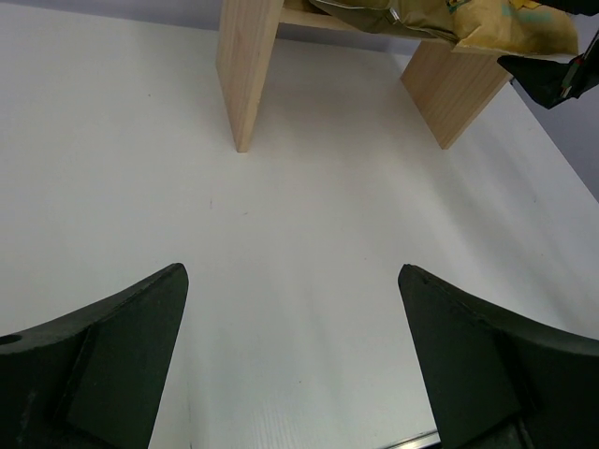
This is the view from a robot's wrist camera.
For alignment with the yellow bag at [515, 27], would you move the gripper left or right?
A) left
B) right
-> B)
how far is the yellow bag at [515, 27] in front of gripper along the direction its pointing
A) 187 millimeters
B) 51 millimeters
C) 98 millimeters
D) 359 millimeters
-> D)
